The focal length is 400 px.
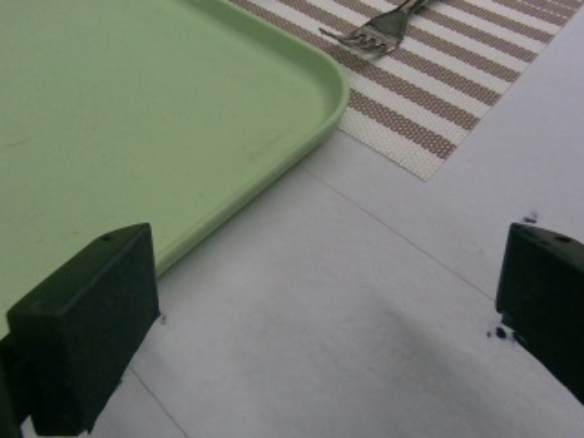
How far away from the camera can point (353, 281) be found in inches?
5.33

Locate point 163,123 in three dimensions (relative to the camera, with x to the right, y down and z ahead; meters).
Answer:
(-0.056, -0.041, 0.171)

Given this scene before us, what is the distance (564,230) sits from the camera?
152mm

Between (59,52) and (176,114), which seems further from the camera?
(59,52)

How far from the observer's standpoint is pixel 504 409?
0.12 metres

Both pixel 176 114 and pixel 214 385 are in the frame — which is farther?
pixel 176 114

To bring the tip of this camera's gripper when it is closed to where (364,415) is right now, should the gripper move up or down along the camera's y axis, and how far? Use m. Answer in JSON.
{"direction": "down", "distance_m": 0.047}

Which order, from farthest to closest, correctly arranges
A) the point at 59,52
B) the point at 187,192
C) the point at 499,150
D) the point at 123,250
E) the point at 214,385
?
the point at 59,52, the point at 499,150, the point at 187,192, the point at 214,385, the point at 123,250

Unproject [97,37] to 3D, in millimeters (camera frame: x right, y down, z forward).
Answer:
(-100, -94, 203)

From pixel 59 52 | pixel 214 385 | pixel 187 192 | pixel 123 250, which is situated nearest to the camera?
pixel 123 250

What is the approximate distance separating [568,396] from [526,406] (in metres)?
0.01

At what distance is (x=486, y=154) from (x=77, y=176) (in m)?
0.17

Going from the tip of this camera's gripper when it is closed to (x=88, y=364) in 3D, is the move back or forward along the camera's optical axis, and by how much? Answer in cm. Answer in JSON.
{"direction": "back", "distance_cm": 4.7}

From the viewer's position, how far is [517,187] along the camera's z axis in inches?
6.40

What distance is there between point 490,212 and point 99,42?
0.661 feet

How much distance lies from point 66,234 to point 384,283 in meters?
0.11

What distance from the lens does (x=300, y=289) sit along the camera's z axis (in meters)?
0.13

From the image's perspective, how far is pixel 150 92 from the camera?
0.596ft

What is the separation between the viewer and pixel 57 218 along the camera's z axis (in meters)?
0.14

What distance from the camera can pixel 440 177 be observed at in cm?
16.3

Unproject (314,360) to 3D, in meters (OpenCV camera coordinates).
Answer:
(0.007, 0.043, 0.120)

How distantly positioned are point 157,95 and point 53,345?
0.14 m

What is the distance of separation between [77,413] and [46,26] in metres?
0.22

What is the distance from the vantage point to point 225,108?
0.584ft

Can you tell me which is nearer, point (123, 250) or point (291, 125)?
point (123, 250)

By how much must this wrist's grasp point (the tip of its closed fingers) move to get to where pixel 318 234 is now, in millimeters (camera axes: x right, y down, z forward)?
(2, -3, 33)

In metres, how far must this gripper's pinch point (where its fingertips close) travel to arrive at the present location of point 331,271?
0.03
